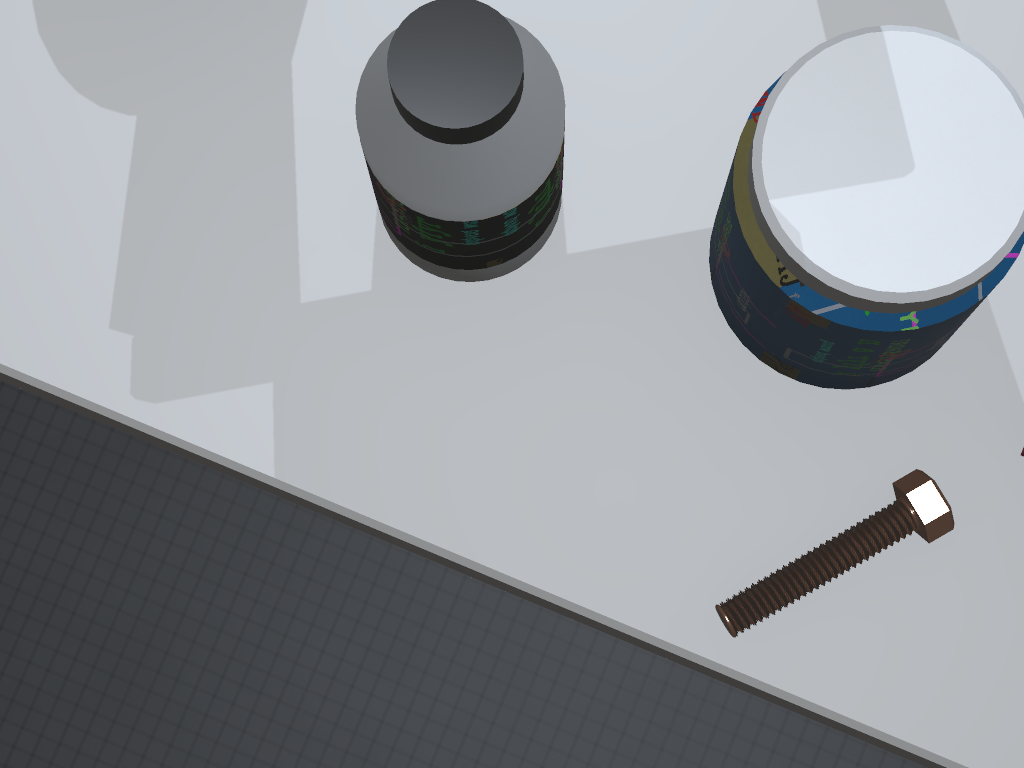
Does the surface at (425, 144) sit beyond the 300 mm mark from the camera? (Y/N)
=> Y.
Figure out whether the surface at (652, 739) or the jar at (869, 206) is nearer the camera.
=> The jar at (869, 206).
Depth-wise, which is further back, the bottle at (463, 139) or the surface at (386, 26)?
=> The surface at (386, 26).
What's the length of the vector from the bottle at (463, 139) to the jar at (869, 206)? Roughly is fine.
=> Approximately 91 mm.
depth check: the surface at (479, 663) beyond the bolt at (844, 551)? (Y/N)
=> Y.
what is distance of the surface at (734, 734) to the camera
Roughly is fine.
=> Approximately 1299 mm.
Work out how far the surface at (717, 767) is from the camera's viewpoint. Roughly is fine.
=> Approximately 1296 mm.
Tell me if the surface at (547, 678) is nearer to the camera than 800 mm. (Y/N)
=> N.
